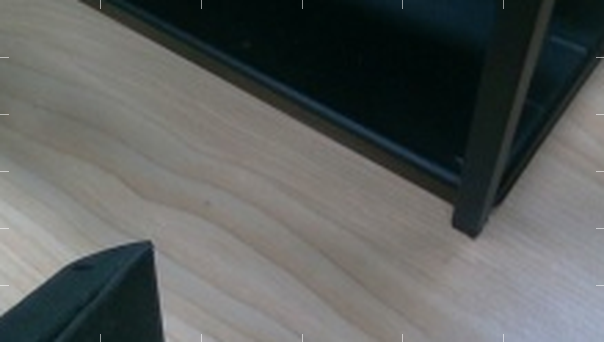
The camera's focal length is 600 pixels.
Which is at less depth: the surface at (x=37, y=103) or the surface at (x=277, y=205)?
surface at (x=277, y=205)
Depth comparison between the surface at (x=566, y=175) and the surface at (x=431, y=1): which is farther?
surface at (x=431, y=1)
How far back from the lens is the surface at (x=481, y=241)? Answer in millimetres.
195
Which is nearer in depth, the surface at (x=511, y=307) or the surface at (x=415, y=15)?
surface at (x=511, y=307)
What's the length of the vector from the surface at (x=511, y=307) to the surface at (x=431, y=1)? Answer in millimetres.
150
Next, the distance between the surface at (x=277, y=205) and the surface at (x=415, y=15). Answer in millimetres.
113
